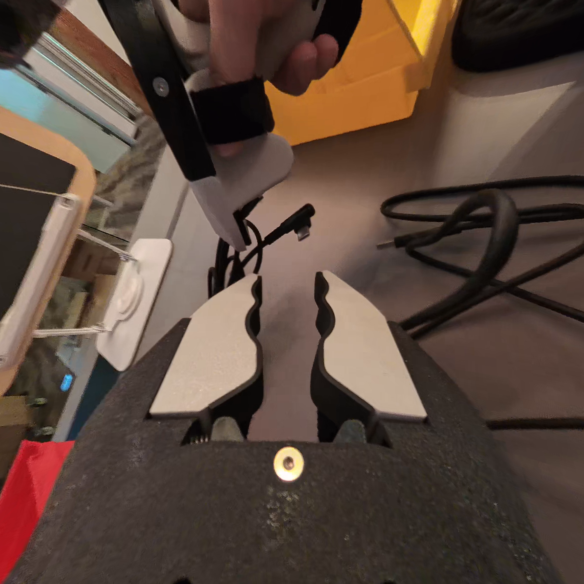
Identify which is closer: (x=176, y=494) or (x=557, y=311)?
(x=176, y=494)

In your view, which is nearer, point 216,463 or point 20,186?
point 216,463

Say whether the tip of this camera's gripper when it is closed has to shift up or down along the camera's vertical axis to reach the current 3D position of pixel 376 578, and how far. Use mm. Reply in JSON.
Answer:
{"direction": "down", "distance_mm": 51}

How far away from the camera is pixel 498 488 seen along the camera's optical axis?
5.0 cm

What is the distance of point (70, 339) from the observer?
110.09 inches

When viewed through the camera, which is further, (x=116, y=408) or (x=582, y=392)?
(x=582, y=392)

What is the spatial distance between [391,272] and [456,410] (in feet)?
0.461

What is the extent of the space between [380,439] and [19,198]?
41.9cm

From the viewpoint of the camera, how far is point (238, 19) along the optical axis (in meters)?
0.095

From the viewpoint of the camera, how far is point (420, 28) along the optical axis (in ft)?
0.569

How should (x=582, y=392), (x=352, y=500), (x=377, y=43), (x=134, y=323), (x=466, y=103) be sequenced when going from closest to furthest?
(x=352, y=500) < (x=582, y=392) < (x=377, y=43) < (x=466, y=103) < (x=134, y=323)

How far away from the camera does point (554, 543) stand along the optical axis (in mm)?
113

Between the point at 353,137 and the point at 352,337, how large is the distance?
0.796ft

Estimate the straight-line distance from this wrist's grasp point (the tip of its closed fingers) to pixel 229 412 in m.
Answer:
0.089

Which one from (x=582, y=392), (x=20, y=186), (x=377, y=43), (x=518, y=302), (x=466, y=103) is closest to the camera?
(x=582, y=392)

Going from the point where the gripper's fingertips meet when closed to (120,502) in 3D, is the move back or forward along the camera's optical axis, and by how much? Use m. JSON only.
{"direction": "back", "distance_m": 0.100}

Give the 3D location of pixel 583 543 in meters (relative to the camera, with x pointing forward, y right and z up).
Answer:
(0.108, 0.129, -0.111)

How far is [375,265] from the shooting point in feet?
0.657

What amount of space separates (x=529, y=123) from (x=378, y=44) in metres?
0.115

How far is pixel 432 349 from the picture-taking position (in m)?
0.162

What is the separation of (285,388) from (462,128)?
25.4 centimetres

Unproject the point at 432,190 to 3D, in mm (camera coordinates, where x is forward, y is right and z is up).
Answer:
(184, 106, 77)

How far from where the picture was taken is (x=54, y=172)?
29.3 centimetres

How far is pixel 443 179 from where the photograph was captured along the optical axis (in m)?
0.188

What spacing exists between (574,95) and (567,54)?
36mm

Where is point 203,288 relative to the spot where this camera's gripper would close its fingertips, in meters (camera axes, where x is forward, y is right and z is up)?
(0.184, -0.118, -0.003)

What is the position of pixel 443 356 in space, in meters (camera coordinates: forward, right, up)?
(0.157, 0.097, -0.042)
